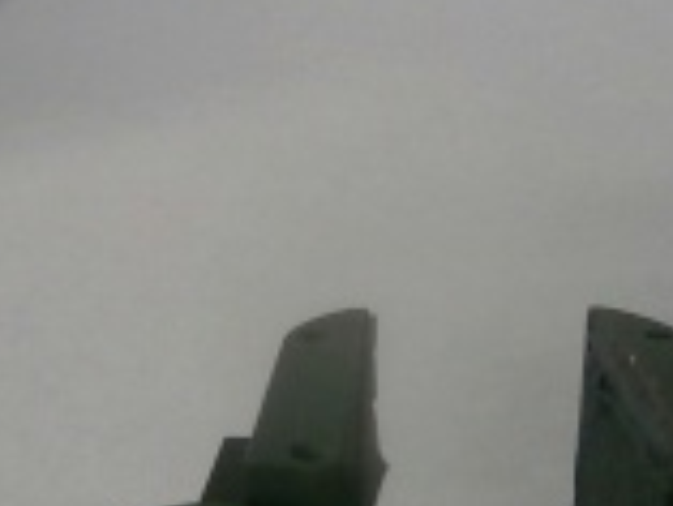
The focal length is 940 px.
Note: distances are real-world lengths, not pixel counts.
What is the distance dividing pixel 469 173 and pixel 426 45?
4.4cm

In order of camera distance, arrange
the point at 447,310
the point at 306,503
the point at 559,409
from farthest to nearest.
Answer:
the point at 447,310 → the point at 559,409 → the point at 306,503

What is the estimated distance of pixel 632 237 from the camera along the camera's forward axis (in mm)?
154

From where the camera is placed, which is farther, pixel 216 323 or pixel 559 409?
pixel 216 323

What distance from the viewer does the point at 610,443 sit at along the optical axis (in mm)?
89

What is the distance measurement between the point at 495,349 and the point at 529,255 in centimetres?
1.9

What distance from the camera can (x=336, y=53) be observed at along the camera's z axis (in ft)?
0.74

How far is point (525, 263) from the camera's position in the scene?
0.532 ft

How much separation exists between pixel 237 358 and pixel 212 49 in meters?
0.10

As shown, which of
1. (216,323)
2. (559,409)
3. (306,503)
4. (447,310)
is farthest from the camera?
(216,323)

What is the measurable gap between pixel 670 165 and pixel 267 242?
3.26 inches

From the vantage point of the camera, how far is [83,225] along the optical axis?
0.23 m

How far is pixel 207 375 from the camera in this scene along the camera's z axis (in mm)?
183

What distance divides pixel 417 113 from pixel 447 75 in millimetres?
11

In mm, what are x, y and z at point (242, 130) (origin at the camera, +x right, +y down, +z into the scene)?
(-22, -29, 226)

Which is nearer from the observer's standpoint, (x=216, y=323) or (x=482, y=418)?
(x=482, y=418)

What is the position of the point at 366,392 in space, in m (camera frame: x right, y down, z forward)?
(0.003, 0.013, 0.088)

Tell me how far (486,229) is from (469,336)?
23mm

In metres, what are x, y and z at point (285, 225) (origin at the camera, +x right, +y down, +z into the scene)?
(-0.010, -0.006, 0.199)

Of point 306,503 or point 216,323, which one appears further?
point 216,323

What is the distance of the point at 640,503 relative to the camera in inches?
3.12

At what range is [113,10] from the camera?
295mm

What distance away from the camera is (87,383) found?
19.9cm
